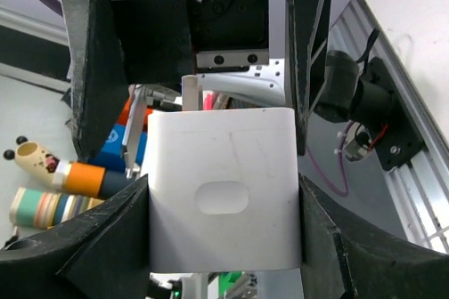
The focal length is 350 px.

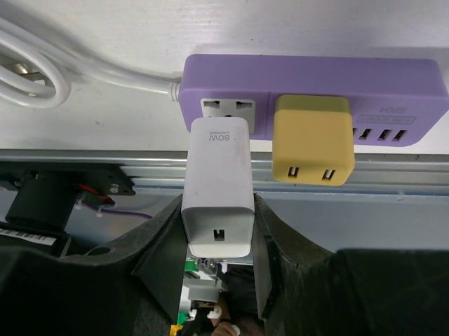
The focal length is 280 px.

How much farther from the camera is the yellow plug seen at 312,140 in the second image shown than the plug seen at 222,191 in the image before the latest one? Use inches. 0.8 inches.
